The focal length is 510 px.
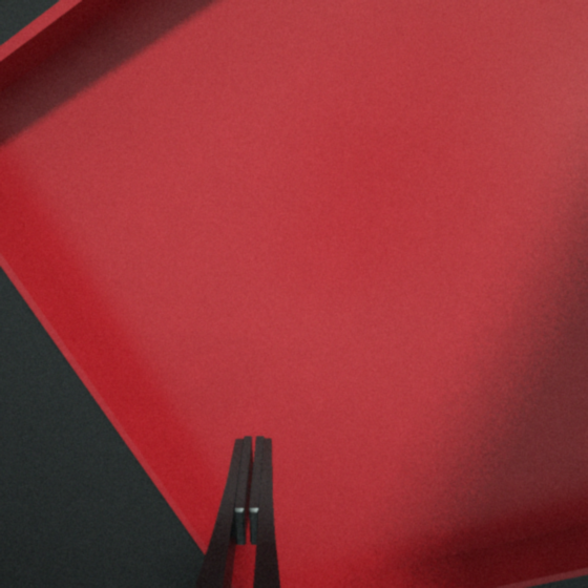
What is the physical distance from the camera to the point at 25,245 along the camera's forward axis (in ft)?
0.67

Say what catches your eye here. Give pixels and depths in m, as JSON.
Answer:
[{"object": "tray", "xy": [322, 266], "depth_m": 0.195}]

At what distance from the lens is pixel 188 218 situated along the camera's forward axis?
0.20 metres

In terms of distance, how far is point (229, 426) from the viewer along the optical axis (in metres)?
0.23

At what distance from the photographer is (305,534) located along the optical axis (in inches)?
9.71

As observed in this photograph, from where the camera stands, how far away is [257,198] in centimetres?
19.0

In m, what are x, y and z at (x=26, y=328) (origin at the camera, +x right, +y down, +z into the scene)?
(-0.122, 0.016, 0.232)

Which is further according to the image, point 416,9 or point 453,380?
point 453,380

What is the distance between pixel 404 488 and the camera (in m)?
0.23

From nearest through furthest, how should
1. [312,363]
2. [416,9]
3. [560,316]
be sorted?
[416,9] < [560,316] < [312,363]

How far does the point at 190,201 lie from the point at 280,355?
0.238 feet

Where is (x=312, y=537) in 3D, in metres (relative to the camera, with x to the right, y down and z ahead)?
(0.009, 0.118, 0.246)

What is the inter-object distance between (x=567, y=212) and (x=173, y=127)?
14.2 cm

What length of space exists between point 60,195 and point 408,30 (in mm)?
143

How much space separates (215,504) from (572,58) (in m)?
0.23

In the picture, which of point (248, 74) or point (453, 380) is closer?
point (248, 74)

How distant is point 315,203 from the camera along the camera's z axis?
0.19 meters

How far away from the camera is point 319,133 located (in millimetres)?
178
